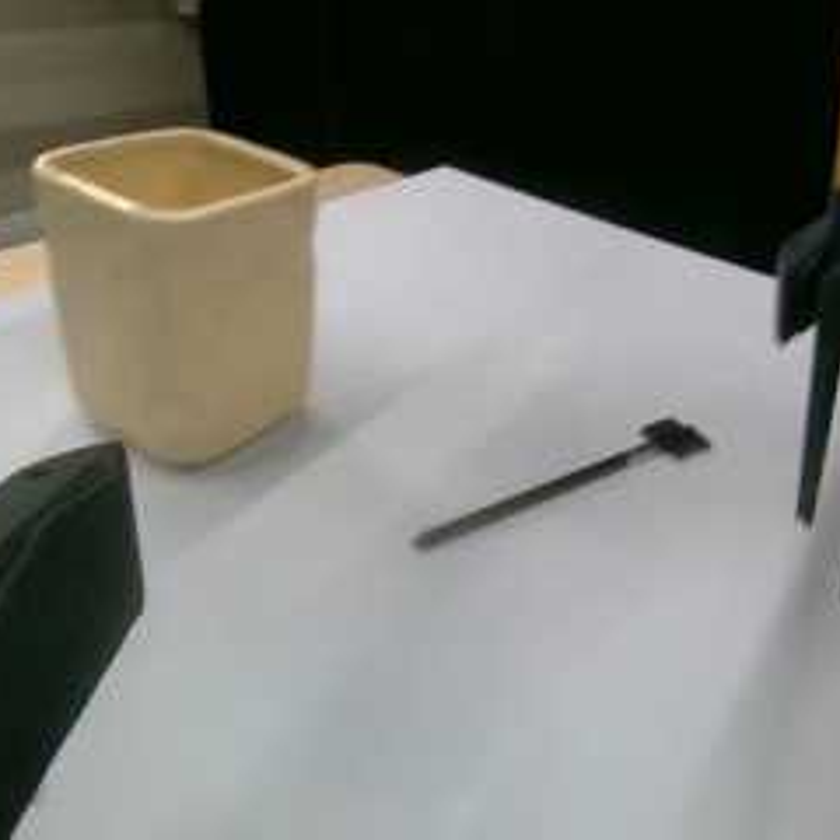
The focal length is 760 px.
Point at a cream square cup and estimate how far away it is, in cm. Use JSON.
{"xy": [155, 236], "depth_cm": 24.6}
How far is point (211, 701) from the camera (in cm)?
22.7
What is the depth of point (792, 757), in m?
0.233
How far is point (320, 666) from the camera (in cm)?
24.1
